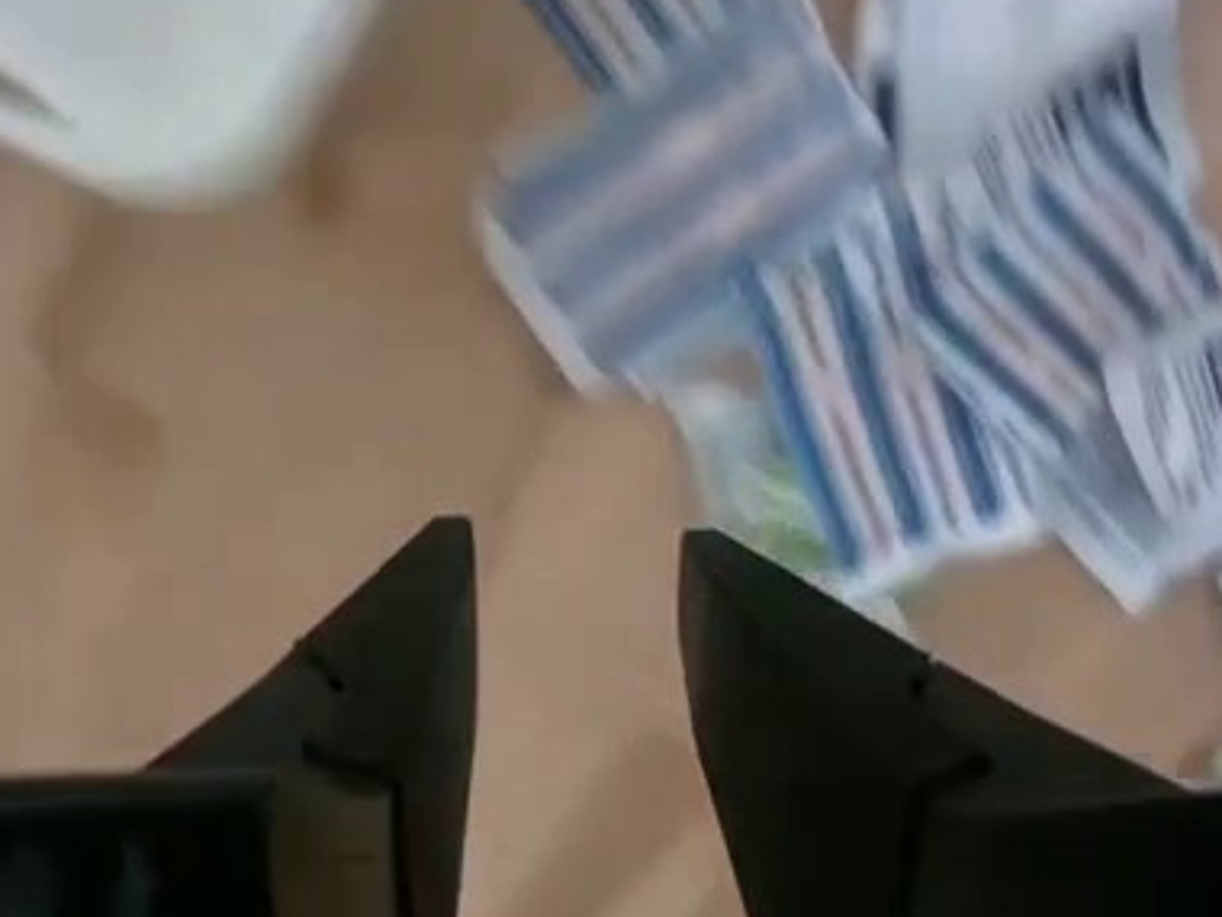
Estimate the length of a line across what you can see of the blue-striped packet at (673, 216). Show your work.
Real size ≈ 8.7 cm
Endpoints: (525, 318), (855, 93)
Size in the image = sqrt((855 - 525)^2 + (318 - 93)^2) = 399 px
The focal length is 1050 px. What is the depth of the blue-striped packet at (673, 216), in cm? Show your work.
Depth = focal length * real size / size in the image = 1050 * 8.7 / 399 = 22.9 cm
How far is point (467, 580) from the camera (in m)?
0.092
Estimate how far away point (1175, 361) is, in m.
0.235
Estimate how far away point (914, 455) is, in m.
0.243
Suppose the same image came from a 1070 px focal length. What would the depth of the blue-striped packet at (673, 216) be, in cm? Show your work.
Depth = focal length * real size / size in the image = 1070 * 8.7 / 399 = 23.3 cm
